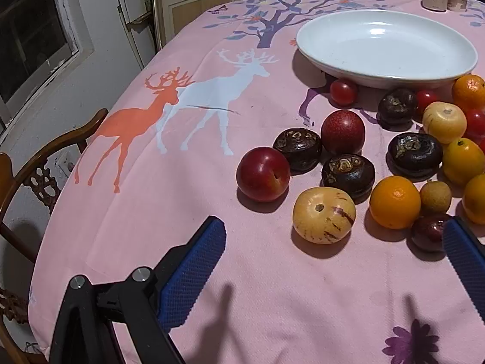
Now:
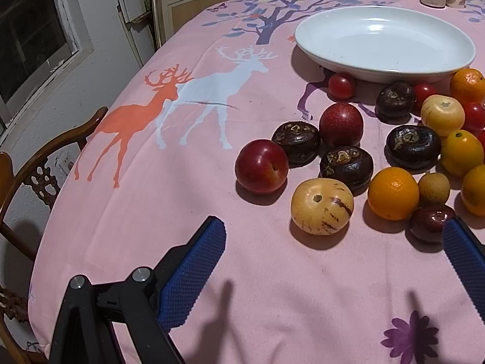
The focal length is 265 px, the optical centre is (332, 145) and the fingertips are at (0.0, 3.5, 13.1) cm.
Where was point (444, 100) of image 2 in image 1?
[446, 107]
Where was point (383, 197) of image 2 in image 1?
[385, 206]
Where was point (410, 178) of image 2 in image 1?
[412, 186]
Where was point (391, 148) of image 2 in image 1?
[393, 156]
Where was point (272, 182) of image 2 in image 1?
[274, 190]
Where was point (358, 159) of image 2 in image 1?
[360, 167]
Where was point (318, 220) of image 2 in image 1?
[321, 230]
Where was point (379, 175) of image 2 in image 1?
[381, 184]
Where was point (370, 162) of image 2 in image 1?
[372, 170]
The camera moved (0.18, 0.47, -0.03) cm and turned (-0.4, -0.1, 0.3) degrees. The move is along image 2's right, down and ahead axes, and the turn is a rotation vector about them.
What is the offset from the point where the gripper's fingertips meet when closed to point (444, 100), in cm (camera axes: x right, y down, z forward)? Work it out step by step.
Match in image 1: (446, 107)
Lens distortion: small
Corrected for the turn = (446, 107) rotated by (0.4, 0.1, -0.3) degrees = (446, 104)
Disparity in y = 104 - 100 = 4 px, too small to triangulate
Depth by eye ≈ 23.2 cm
Right of the camera ≈ 10.6 cm
Down from the camera ≈ -4.3 cm
From the fingertips = (right, down, depth) - fingertips = (10.6, -4.3, 23.2) - (0.0, 3.5, 13.1) = (10.6, -7.8, 10.1) cm
Would closing now pinch that exact spot? no
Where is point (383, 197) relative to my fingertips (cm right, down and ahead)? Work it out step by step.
Match in image 1: (385, 206)
Lens distortion: small
Corrected for the turn = (385, 206) rotated by (0.4, 0.1, -0.3) degrees = (386, 204)
Disparity in y = 204 - 197 = 7 px, too small to triangulate
Depth by eye ≈ 16.5 cm
Right of the camera = (x - centre x) × depth / focal length = (383 - 332) × 16.5 / 265 = 3.2 cm
Down from the camera = (y - centre y) × depth / focal length = (197 - 145) × 16.5 / 265 = 3.2 cm
From the fingertips = (right, down, depth) - fingertips = (3.2, 3.2, 16.5) - (0.0, 3.5, 13.1) = (3.2, -0.3, 3.4) cm
Would closing now pinch that exact spot? no
